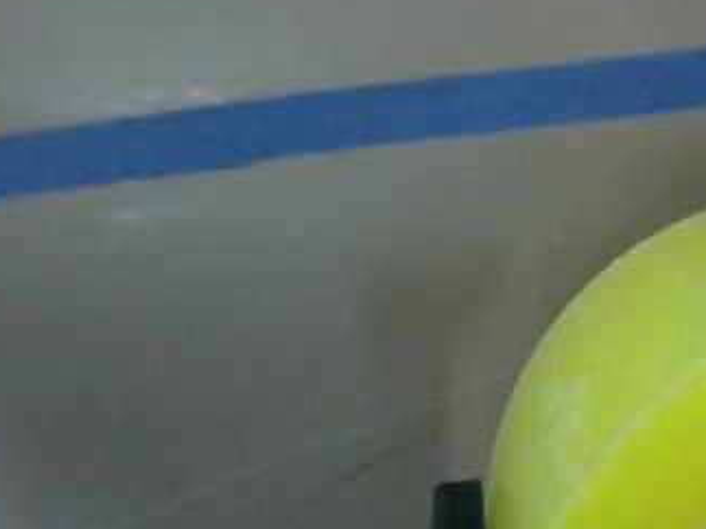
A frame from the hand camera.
In this image, the depth of pixel x=119, y=409 is roughly 18 centimeters.
The segment joining pixel x=519, y=309 and pixel x=661, y=119 has a length of 4 centimeters.
The distance from the camera to pixel x=519, y=309 comes out to 17 centimeters.
Pixel x=492, y=447 is at a depth of 18 centimeters.
In this image, the depth of pixel x=661, y=119 is roughly 16 centimeters.
The scene depth at pixel x=171, y=482 is 18 centimeters.
The real-world distance between pixel x=492, y=447 and pixel x=119, y=409 is approximately 6 centimeters.
